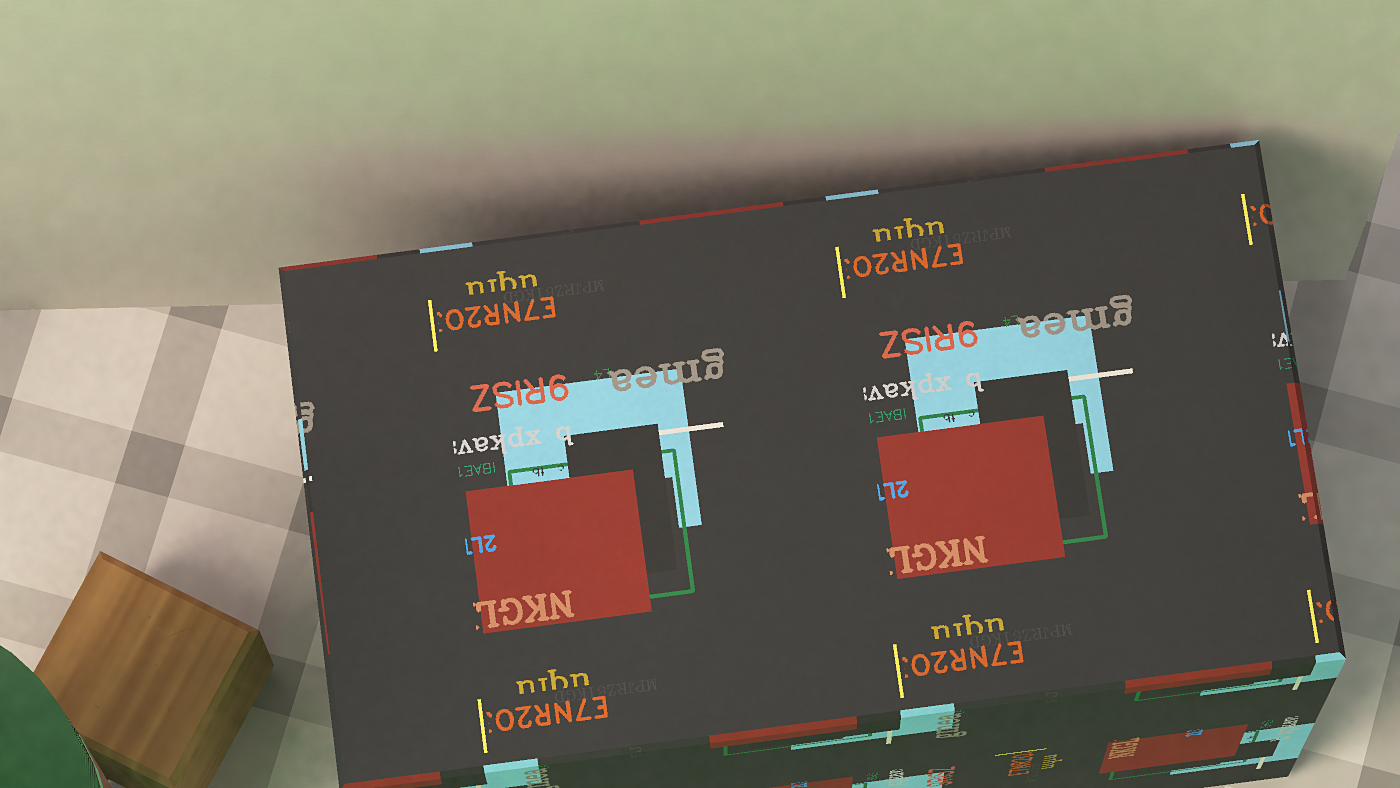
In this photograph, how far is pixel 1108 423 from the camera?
0.680m

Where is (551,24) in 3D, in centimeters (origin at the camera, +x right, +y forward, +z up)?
(-1.8, 65.2, 4.5)

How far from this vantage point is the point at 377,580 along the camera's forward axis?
0.676 m

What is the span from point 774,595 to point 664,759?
2.5 cm

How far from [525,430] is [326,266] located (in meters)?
0.034

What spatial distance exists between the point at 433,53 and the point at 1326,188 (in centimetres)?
13.3

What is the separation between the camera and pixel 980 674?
2.205ft

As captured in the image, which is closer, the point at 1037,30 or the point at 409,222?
the point at 1037,30

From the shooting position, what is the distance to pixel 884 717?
67.1 centimetres

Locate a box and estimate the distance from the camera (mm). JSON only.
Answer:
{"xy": [824, 493], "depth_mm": 678}

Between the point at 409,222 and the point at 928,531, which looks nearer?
the point at 928,531

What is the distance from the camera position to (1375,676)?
75.2cm

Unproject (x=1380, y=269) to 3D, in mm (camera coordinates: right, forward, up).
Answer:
(97, 767, 18)

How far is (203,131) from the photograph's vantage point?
690 mm

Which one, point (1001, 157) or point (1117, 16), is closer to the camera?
point (1117, 16)

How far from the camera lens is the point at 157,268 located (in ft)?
2.458

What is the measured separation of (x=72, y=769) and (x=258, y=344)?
0.141 metres

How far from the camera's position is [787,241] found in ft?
2.254
